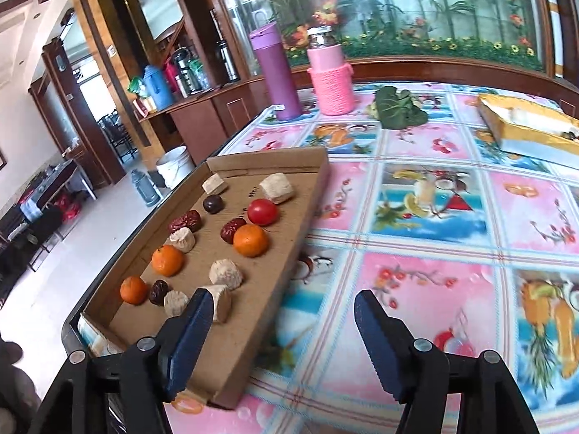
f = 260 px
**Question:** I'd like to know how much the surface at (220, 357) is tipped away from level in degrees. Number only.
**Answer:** 0

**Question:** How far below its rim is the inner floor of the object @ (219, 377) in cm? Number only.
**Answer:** 3.3

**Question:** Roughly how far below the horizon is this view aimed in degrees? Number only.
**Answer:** 39

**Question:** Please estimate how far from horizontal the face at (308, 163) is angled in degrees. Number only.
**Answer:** 88

